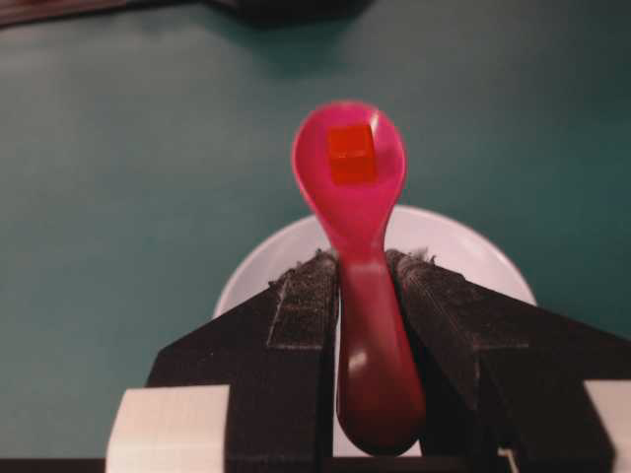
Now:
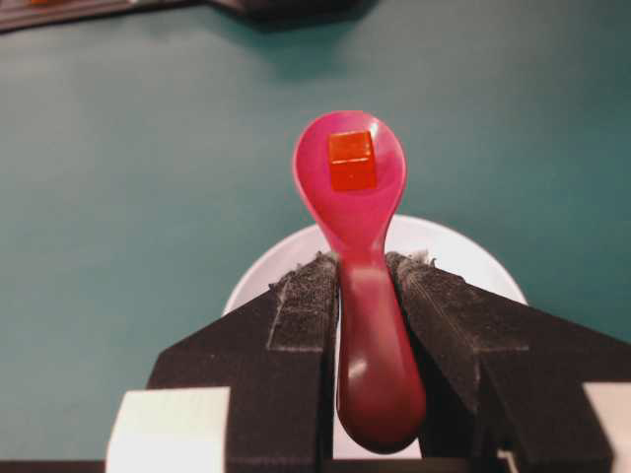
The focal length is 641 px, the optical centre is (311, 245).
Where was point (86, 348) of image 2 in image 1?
[76, 345]
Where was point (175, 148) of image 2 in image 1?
[168, 144]
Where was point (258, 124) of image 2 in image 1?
[254, 120]
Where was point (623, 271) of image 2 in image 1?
[627, 266]
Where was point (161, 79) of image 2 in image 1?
[154, 76]
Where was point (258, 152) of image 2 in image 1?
[254, 148]
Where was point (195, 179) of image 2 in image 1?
[190, 175]
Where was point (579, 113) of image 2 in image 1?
[579, 110]
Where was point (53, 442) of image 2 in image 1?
[41, 442]
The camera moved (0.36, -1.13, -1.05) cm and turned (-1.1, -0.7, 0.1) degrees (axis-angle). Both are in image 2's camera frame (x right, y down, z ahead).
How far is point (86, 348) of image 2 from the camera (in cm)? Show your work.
Match in image 1: (76, 345)
Lens distortion: small
Corrected for the turn = (76, 345) rotated by (1.1, 0.7, -0.1) degrees = (86, 332)
Parallax in y = 332 - 348 = -16 px
Pixels from centre = 332 - 245 = 87 px
Depth = (focal length * move down - pixels from centre * move ahead) / parallax = (641 * (-1.13) - 87 * (-1.05)) / (-16) = (-724.33 - (-91.35)) / (-16) = -632.98 / (-16) = 39.6 cm
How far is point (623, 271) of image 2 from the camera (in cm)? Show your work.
Match in image 1: (627, 266)
Lens distortion: small
Corrected for the turn = (627, 266) rotated by (1.1, 0.7, -0.1) degrees = (637, 253)
Parallax in y = 253 - 271 = -18 px
Pixels from centre = 253 - 245 = 8 px
Depth = (focal length * move down - pixels from centre * move ahead) / parallax = (641 * (-1.13) - 8 * (-1.05)) / (-18) = (-724.33 - (-8.4)) / (-18) = -715.93 / (-18) = 39.8 cm
